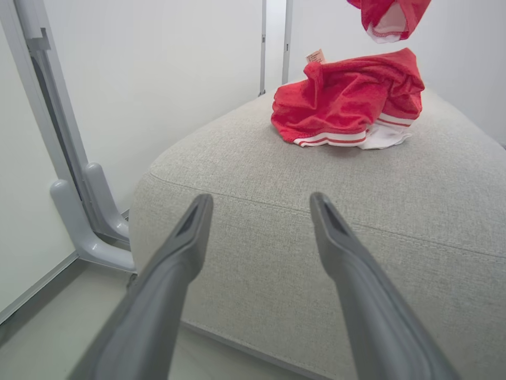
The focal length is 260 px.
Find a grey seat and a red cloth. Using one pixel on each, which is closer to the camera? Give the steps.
Grey seat: pixel (485, 252), depth ≈ 22.0 cm
Red cloth: pixel (358, 93), depth ≈ 30.1 cm
Comparison: 22.0 < 30.1
Closer to the camera: grey seat
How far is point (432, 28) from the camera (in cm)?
105.3
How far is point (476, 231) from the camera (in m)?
0.230
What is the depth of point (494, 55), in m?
1.027
